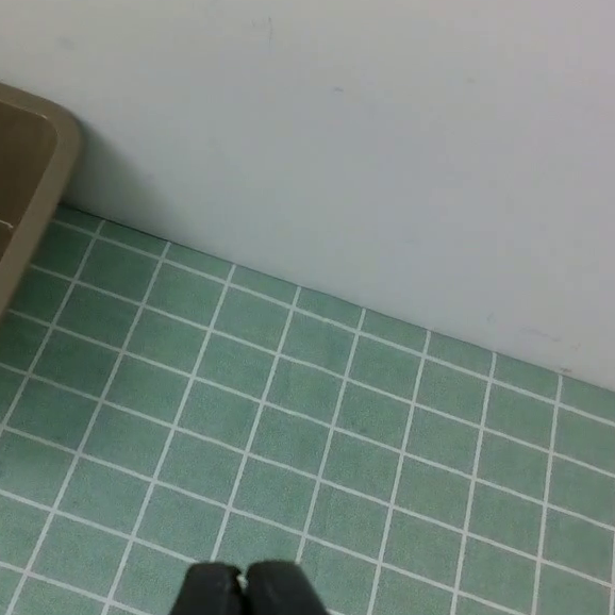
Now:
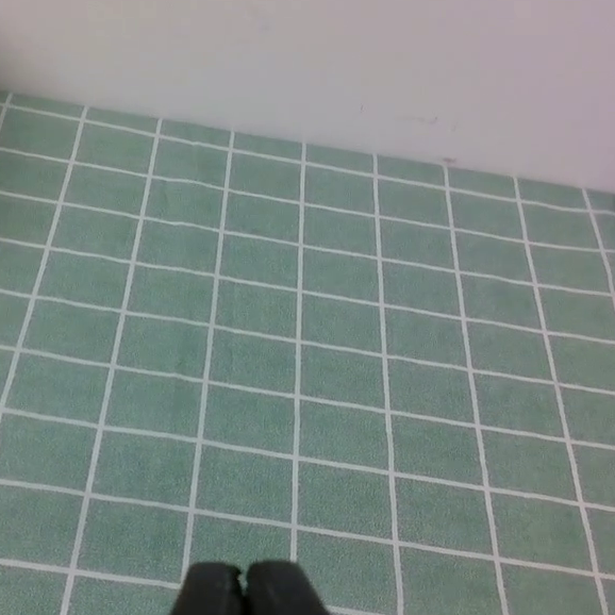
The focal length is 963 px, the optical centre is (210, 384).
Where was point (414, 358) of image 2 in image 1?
[482, 597]
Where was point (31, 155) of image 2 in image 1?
[175, 318]
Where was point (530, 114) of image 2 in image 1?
out of view
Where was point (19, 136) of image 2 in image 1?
[168, 295]
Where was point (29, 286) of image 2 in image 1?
[151, 469]
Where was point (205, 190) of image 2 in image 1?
[326, 378]
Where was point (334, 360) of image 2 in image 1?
[408, 589]
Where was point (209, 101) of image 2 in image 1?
[348, 282]
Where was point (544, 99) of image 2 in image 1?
out of view
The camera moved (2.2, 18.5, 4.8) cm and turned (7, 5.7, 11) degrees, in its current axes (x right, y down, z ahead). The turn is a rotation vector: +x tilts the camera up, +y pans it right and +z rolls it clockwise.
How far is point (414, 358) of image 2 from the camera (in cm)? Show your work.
Same point in image 1: (482, 597)
Lens distortion: small
Corrected for the turn = (482, 597) rotated by (-7, -5.7, -11) degrees = (435, 669)
Disparity in y = 669 − 358 = 311 px
Pixels from centre = 669 − 384 = 285 px
Depth = (focal length × move down − pixels from centre × move ahead) ÷ disparity = (963 × 18.5 − 285 × 4.8) ÷ 311 = (17815.5 − 1368) ÷ 311 = 16447.5 ÷ 311 = 52.9 cm
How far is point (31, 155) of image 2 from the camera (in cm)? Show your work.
Same point in image 1: (175, 318)
Lens distortion: small
Corrected for the turn = (175, 318) rotated by (-7, -5.7, -11) degrees = (78, 452)
Disparity in y = 452 − 155 = 297 px
Pixels from centre = 452 − 384 = 68 px
Depth = (focal length × move down − pixels from centre × move ahead) ÷ disparity = (963 × 18.5 − 68 × 4.8) ÷ 297 = (17815.5 − 326.4) ÷ 297 = 17489.1 ÷ 297 = 58.9 cm
